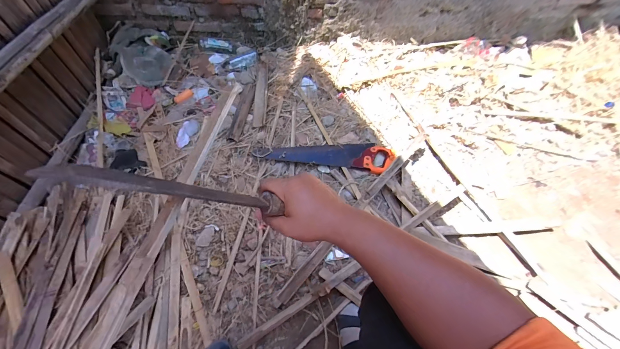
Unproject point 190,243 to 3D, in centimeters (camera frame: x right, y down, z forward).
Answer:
(-35.8, 20.7, 80.1)

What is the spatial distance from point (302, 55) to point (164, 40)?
661 mm

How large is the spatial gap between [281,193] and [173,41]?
1322 millimetres

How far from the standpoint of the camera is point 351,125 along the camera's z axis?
1.045 meters

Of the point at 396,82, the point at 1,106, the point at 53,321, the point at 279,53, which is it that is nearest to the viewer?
the point at 53,321

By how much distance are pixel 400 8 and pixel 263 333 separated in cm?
146.3

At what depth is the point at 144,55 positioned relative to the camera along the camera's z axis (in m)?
1.173

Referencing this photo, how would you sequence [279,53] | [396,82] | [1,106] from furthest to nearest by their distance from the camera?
[279,53]
[396,82]
[1,106]

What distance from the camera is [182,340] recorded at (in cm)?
66.9

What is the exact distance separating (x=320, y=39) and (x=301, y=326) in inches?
49.38

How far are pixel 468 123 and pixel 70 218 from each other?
1387mm

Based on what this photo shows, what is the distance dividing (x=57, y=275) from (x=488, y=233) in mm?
1210

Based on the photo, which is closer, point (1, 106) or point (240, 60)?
point (1, 106)

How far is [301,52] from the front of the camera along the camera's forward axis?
1301 mm

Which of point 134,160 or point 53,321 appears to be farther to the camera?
point 134,160

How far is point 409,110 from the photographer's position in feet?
3.652

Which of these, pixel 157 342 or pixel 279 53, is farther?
pixel 279 53

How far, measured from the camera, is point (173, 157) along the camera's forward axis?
0.961m

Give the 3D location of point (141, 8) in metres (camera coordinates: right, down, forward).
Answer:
(-0.761, -0.748, 1.206)

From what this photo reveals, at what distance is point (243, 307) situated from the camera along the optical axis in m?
0.717

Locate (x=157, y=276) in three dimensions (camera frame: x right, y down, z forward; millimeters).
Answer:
(-414, 278, 725)

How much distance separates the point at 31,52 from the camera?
0.797m

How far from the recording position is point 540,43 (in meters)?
1.514
